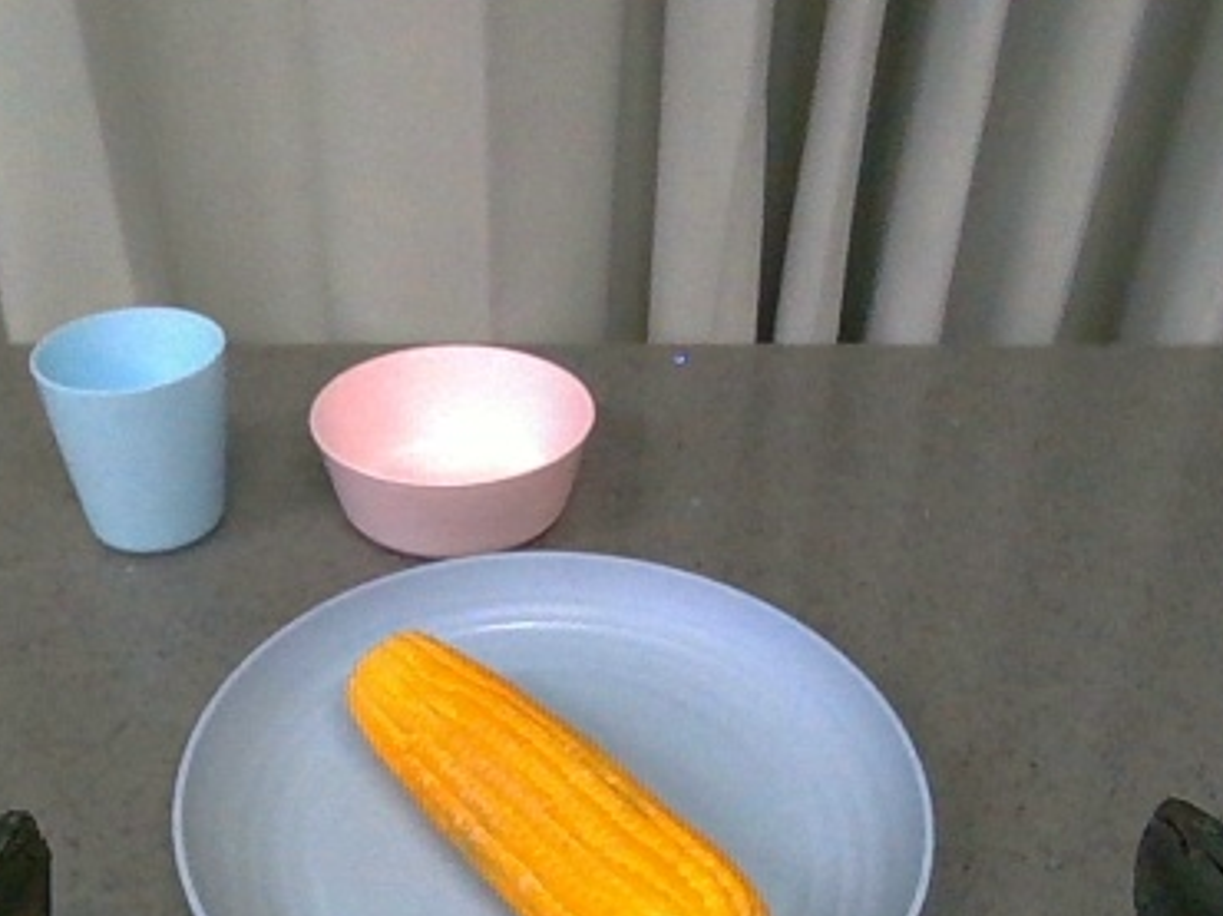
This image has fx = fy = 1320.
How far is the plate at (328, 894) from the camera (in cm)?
37.7
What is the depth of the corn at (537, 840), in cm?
36.2
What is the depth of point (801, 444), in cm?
61.7
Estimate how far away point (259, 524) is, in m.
0.563
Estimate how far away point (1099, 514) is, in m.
0.566
